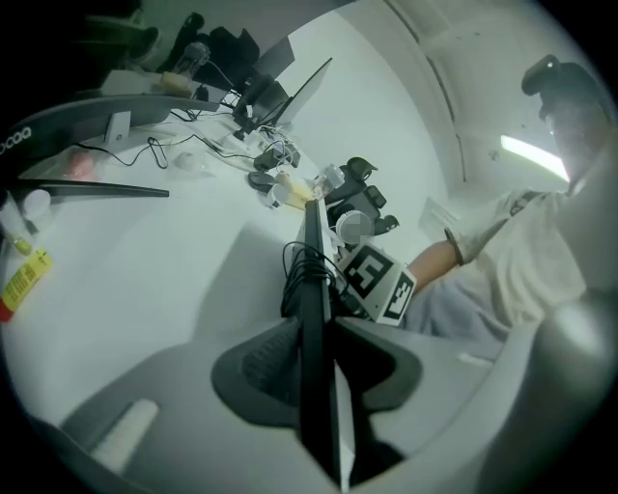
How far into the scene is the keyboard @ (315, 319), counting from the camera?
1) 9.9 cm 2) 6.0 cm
1)
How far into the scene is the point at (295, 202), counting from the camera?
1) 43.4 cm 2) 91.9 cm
1)
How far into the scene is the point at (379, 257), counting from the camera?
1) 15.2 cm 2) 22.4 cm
1)
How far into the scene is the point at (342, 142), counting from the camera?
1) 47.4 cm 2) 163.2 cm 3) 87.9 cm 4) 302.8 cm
2)
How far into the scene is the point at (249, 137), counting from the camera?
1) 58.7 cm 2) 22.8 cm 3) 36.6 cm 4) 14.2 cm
3)
